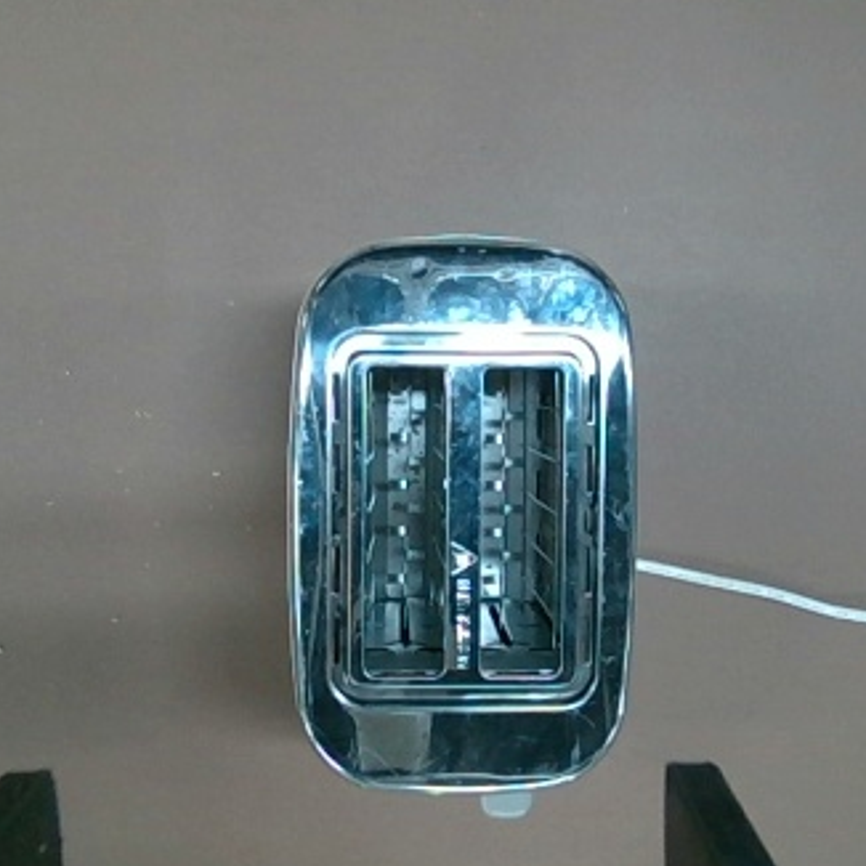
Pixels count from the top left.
How far do the arm's fingertips sit from the toaster at (460, 551)?
[A] 11.1 centimeters [B] 29.5 centimeters [C] 6.8 centimeters [D] 18.1 centimeters
[B]
